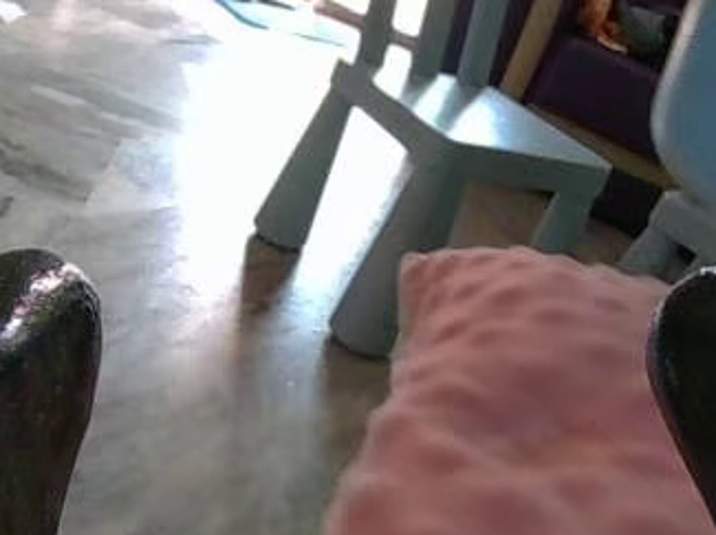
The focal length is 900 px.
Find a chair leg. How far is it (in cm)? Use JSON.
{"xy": [291, 205], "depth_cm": 126.7}
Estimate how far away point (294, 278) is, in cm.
122.3
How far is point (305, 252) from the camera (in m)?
1.305
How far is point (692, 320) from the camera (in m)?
0.095
